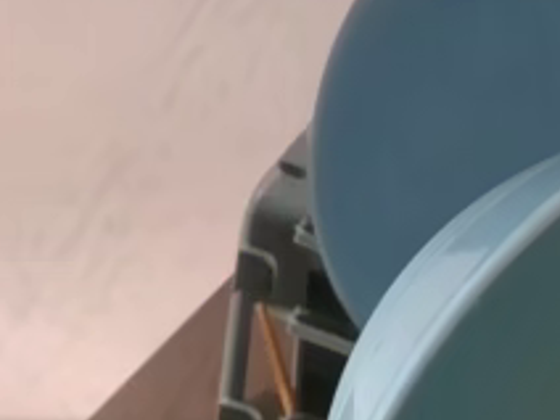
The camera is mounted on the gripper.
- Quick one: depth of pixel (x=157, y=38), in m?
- 0.580 m.
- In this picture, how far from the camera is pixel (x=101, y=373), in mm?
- 953 mm.
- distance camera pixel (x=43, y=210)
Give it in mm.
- 733 mm.
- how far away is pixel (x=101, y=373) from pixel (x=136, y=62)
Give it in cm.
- 46.5 cm.
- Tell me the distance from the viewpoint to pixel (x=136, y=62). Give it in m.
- 0.598 m.
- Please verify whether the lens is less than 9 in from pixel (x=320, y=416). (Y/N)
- N.
